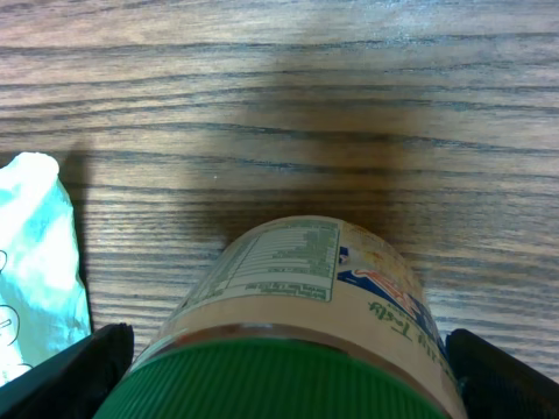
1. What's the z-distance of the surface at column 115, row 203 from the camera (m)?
Its depth is about 0.123 m.
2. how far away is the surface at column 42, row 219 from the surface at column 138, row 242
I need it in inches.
Best guess: 1.1 in.
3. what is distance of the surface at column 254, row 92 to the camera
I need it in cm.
10.5 cm or so.
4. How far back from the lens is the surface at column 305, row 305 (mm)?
Somewhere near 66 mm.
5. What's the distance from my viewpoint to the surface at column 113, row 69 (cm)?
11.0 cm from the camera.
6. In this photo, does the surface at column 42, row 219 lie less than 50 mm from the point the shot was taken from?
No
